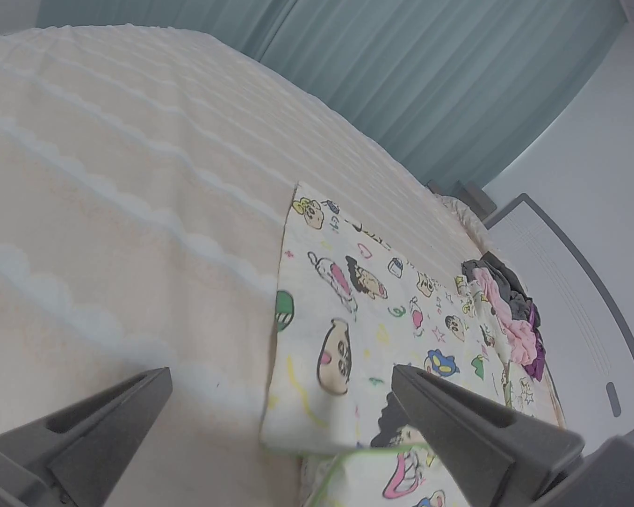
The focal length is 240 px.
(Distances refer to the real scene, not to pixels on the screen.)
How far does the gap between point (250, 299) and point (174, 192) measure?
9.7 centimetres

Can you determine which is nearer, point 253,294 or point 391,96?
point 253,294

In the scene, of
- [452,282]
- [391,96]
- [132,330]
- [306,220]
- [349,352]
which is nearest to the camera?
[132,330]

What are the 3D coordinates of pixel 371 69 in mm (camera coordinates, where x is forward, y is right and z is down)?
(1086, 312, -951)

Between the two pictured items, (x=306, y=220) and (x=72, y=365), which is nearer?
(x=72, y=365)

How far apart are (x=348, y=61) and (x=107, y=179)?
1356mm

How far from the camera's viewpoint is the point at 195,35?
648 mm

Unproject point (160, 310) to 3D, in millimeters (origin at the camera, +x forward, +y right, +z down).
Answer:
(104, -78, 29)

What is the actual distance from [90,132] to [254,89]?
1.481 feet

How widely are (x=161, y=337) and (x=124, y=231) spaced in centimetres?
6.7

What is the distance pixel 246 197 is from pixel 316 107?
2.479 feet

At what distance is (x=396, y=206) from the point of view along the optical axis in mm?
550

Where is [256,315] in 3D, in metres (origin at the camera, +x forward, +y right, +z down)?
(0.142, -0.036, 0.038)

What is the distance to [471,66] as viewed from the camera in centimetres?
103.8

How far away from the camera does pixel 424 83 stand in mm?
1125

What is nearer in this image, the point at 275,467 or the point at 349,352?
the point at 275,467

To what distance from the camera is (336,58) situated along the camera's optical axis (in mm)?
1041

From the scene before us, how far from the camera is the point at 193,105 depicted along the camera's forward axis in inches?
10.19

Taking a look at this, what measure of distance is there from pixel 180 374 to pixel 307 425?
0.070m

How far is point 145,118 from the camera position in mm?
184

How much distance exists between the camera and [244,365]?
0.387 feet

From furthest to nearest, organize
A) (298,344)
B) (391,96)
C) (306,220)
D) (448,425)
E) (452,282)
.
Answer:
(391,96) → (452,282) → (306,220) → (298,344) → (448,425)

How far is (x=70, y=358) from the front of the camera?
6.4cm
